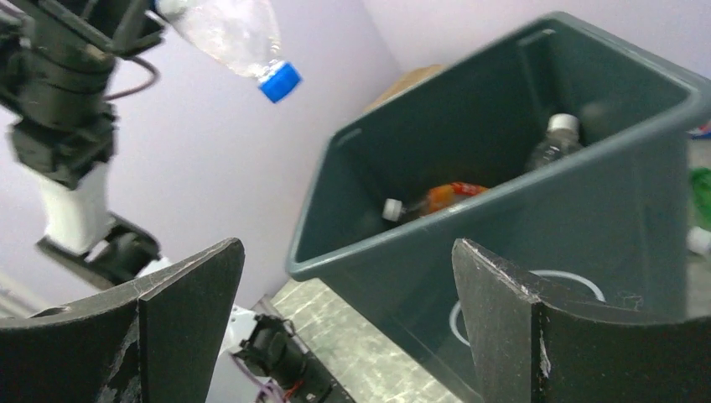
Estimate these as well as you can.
camera to the point at (685, 149) distance pls
No need to be exact. Say it as you would aloud.

twenty-two centimetres

camera to the point at (645, 29) distance pls
No need to be exact. Say it as you would aloud.

fifty-eight centimetres

camera to the point at (566, 195) distance pls
No need to be exact. Say it as you would aloud.

twenty-three centimetres

camera to the point at (382, 164) distance pls
No need to be exact. Say it as you would aloud.

fifty-two centimetres

